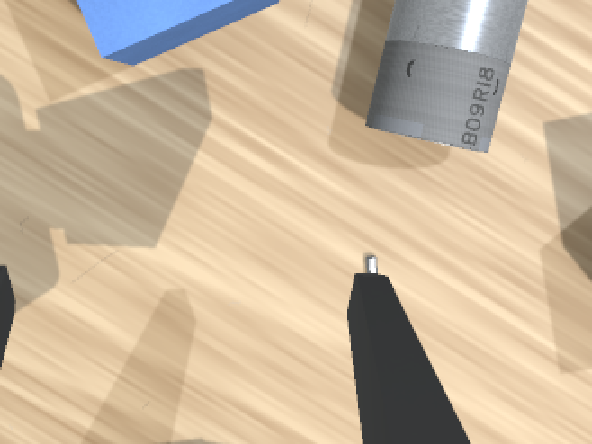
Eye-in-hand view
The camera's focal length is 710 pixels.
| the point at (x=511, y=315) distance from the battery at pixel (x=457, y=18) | 95 millimetres |
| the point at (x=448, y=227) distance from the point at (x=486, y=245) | 13 millimetres |
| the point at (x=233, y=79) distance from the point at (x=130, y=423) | 112 millimetres |
